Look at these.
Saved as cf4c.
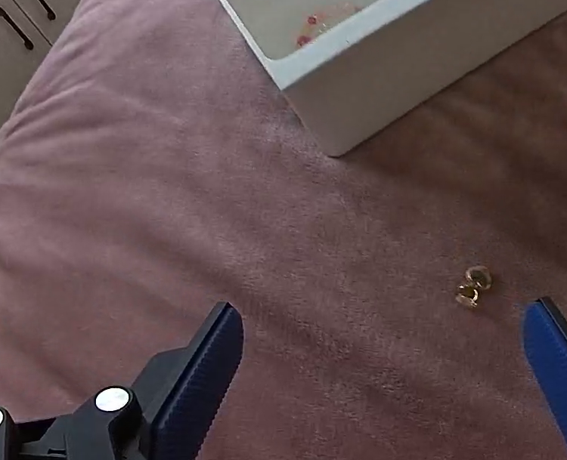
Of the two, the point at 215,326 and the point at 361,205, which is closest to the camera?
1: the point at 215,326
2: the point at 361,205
1

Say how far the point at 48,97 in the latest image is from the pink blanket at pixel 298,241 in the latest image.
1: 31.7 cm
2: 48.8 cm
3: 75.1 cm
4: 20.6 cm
1

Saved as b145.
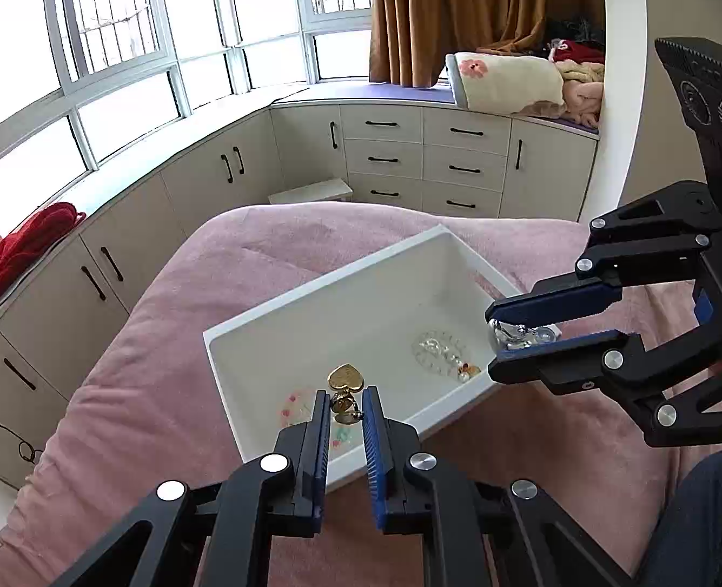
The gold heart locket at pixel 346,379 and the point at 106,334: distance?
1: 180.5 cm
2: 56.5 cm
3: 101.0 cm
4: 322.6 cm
3

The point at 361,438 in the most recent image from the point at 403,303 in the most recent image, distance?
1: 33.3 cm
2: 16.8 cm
2

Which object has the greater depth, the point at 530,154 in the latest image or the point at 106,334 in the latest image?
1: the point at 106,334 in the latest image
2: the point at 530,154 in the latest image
2

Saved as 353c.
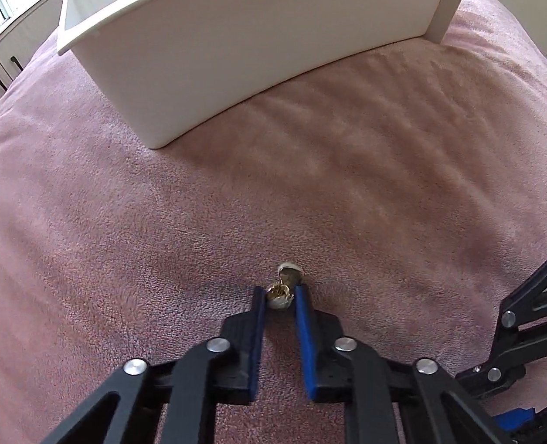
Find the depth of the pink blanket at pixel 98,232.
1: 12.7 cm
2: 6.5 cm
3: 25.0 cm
1

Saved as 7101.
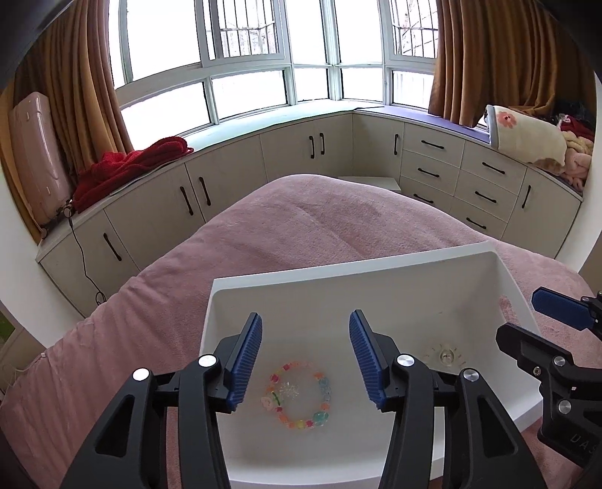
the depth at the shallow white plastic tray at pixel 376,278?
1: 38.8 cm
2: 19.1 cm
2

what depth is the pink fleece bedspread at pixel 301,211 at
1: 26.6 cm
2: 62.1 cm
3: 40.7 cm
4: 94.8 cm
3

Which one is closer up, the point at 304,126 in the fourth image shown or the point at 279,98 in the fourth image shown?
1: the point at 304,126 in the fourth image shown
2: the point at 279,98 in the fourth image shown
1

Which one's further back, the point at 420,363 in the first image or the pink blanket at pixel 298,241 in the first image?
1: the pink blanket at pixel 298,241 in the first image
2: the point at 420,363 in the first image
1

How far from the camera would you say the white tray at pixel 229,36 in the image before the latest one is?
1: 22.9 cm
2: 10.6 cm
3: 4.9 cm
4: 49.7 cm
2

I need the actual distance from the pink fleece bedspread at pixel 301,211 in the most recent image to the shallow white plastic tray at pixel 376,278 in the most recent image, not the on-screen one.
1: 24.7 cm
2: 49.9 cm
1

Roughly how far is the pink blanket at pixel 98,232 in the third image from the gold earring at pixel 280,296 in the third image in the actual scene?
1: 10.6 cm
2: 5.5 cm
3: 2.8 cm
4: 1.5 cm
1

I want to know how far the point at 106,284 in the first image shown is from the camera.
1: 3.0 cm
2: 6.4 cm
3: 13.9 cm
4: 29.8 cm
4

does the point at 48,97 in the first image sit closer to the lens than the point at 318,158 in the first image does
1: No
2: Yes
1

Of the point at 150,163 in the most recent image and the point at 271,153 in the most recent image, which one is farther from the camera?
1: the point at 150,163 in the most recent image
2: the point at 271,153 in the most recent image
2

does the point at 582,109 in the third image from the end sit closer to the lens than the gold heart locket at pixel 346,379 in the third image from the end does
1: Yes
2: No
2

